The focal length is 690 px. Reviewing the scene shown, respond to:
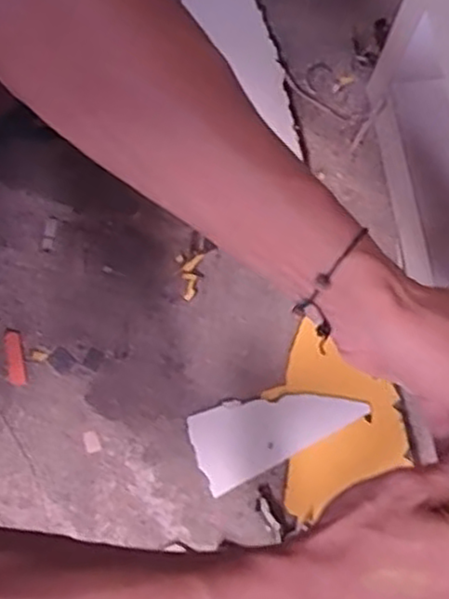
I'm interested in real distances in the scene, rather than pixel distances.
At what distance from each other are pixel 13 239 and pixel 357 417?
0.379 m

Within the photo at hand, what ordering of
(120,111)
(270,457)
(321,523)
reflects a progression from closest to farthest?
(120,111) < (321,523) < (270,457)

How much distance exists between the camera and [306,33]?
0.763 m

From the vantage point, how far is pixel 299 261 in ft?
1.112

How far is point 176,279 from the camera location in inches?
26.76

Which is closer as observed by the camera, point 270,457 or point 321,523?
point 321,523

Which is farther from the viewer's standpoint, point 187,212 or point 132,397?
point 132,397

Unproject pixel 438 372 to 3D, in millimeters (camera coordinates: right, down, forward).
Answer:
(103, 35, 336)

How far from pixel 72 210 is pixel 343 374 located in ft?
1.031

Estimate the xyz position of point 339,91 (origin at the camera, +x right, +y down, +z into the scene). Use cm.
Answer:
(12.4, -22.4, 74.5)

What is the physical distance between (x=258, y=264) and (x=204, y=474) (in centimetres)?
33.4

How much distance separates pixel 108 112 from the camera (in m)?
0.325

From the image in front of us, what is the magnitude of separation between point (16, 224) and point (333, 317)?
0.444m

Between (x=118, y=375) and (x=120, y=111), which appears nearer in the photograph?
(x=120, y=111)

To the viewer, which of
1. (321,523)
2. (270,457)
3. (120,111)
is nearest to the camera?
(120,111)

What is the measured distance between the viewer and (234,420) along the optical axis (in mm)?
646

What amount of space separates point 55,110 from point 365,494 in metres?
0.253

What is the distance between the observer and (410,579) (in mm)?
340

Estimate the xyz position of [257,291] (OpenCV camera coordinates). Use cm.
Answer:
(3.3, -0.8, 68.2)

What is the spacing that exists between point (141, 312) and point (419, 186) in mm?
292

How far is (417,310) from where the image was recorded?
1.097ft

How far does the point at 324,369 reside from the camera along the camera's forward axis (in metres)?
0.658

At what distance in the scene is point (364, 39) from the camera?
75.7cm
